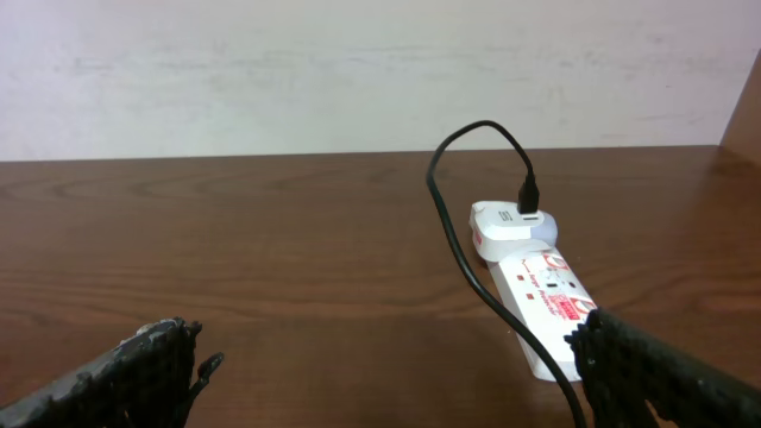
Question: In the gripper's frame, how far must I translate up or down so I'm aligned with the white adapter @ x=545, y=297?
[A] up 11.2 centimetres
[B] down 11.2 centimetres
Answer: B

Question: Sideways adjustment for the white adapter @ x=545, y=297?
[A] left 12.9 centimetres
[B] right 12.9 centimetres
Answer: B

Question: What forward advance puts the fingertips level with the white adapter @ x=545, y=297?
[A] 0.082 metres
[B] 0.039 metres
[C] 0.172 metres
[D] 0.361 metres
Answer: C

